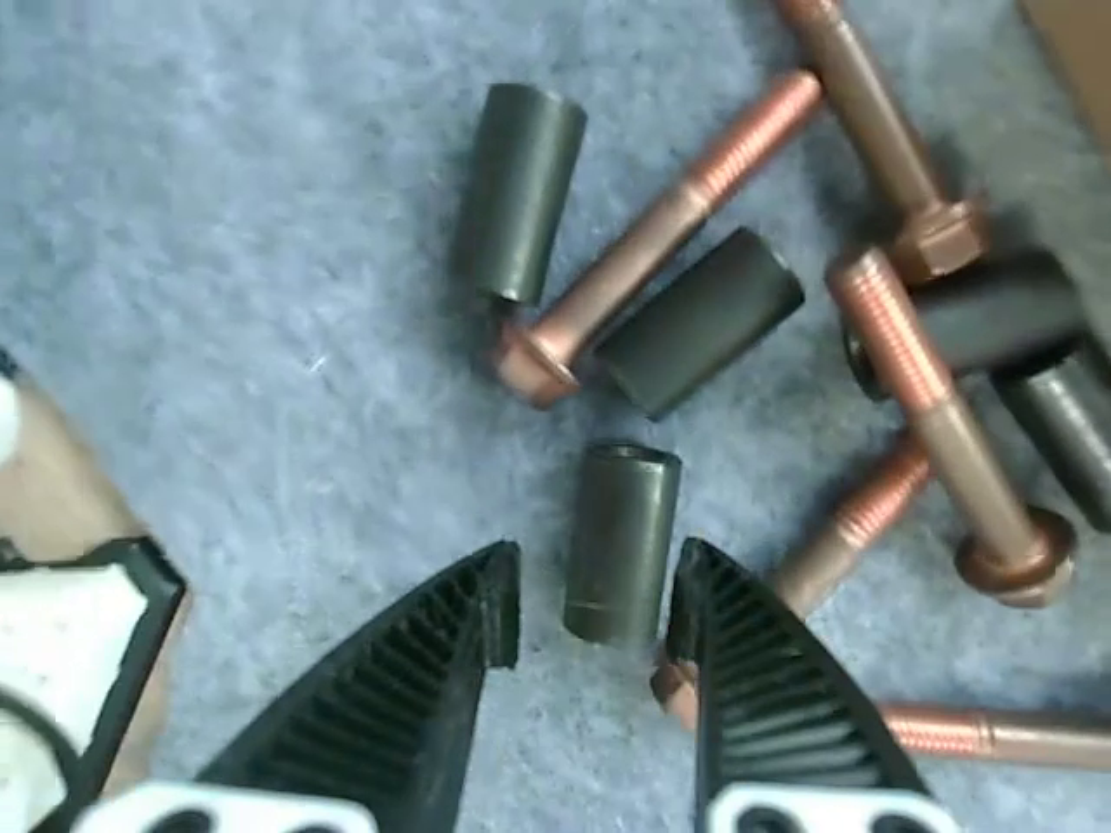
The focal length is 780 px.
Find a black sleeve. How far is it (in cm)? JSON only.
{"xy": [622, 538], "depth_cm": 13.8}
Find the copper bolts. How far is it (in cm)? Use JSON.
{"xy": [662, 236], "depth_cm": 13.6}
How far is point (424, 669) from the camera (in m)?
0.10
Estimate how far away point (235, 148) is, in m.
0.15
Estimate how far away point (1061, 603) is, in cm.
15.1
